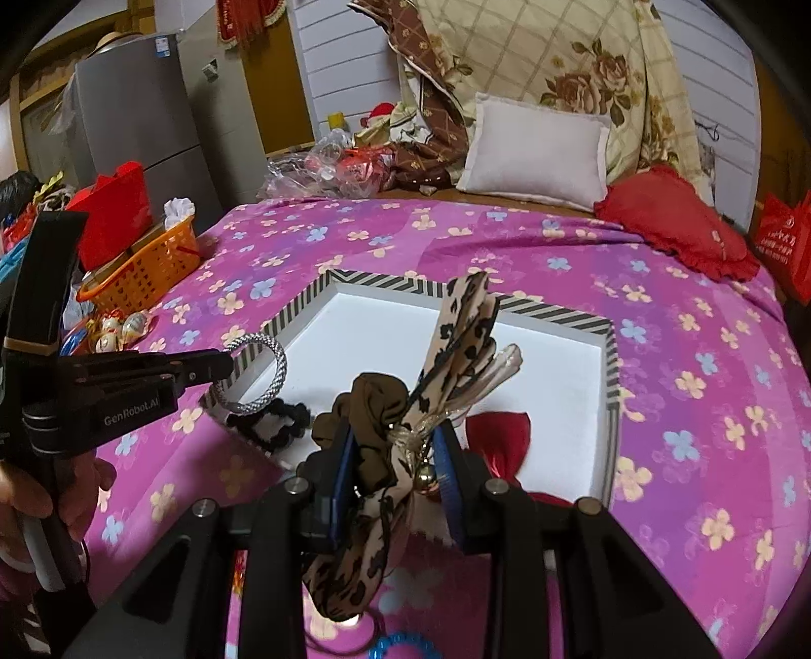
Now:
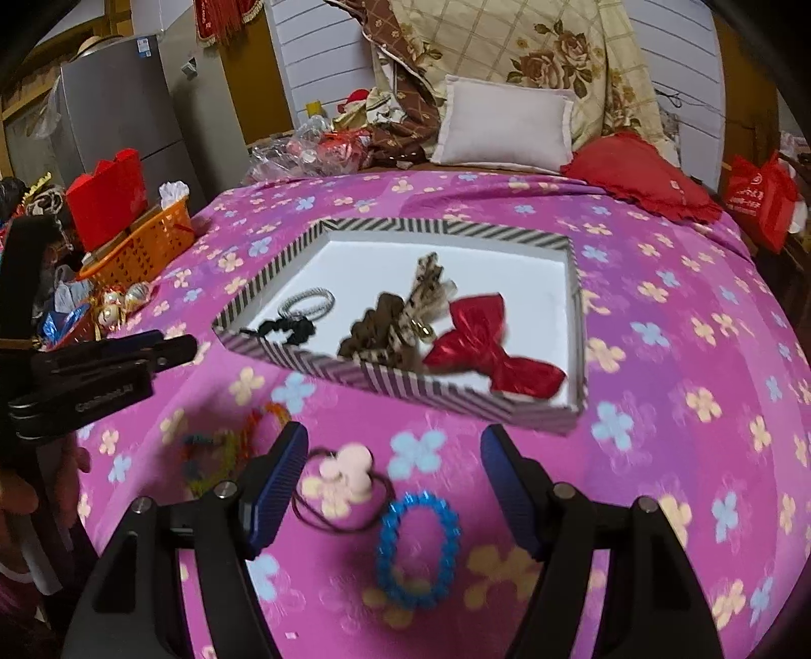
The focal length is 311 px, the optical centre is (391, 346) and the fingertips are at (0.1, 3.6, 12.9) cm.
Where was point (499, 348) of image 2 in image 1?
[517, 481]
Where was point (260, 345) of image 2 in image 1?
[248, 443]
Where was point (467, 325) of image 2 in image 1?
[483, 453]
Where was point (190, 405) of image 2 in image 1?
[180, 482]
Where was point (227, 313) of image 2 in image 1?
[216, 387]
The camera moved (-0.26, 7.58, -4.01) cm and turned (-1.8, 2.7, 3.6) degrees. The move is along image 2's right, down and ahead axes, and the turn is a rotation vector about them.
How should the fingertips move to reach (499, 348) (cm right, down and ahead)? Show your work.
Same point in image 1: (517, 481)
Lens distortion: too large to triangulate
Depth by eye ≈ 21.7 cm
Right of the camera ≈ 7.9 cm
Down from the camera ≈ 0.1 cm
Offset = (right, down, depth) − fingertips = (7.9, 0.1, 21.7) − (0.1, 3.6, 12.9) = (7.8, -3.5, 8.8) cm
If I closed now, would that point be between the fingertips? no
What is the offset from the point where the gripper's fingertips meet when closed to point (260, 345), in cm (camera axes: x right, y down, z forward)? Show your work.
Same point in image 1: (248, 443)
Lens distortion: too large to triangulate
Depth by eye ≈ 24.9 cm
Right of the camera ≈ -11.2 cm
Down from the camera ≈ -0.1 cm
Offset = (right, down, depth) − fingertips = (-11.2, -0.1, 24.9) − (0.1, 3.6, 12.9) = (-11.3, -3.7, 12.0) cm
If I closed now, would that point be between the fingertips? no
